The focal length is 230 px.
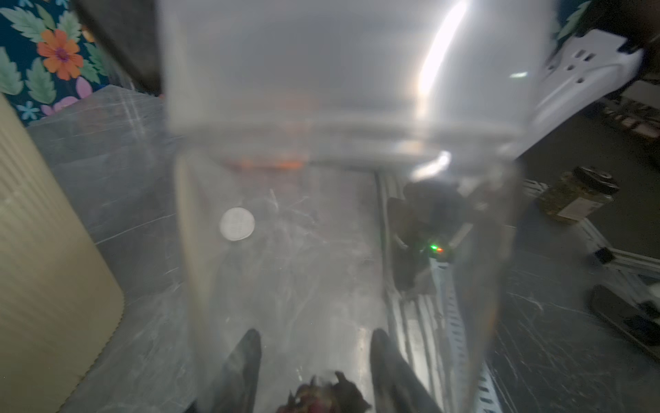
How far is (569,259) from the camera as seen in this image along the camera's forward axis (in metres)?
0.529

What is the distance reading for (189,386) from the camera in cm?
25.0

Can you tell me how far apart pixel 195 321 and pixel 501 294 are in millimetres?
509

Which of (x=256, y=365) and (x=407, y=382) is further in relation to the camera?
(x=256, y=365)

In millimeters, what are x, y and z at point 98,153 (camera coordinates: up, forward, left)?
(99, 442, 423)

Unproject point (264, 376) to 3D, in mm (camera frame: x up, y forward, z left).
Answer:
(-169, 248, 58)

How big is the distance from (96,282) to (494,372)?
510 mm

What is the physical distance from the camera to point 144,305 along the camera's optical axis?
292mm

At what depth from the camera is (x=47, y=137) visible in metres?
0.443

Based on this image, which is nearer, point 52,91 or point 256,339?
point 256,339

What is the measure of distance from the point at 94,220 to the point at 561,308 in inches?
32.32

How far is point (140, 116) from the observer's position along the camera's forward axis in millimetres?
545

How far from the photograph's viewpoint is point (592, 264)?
0.537 metres

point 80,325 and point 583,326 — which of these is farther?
point 583,326

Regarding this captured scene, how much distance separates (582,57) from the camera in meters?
0.245

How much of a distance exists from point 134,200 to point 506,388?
62.7 centimetres

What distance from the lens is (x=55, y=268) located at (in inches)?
7.25
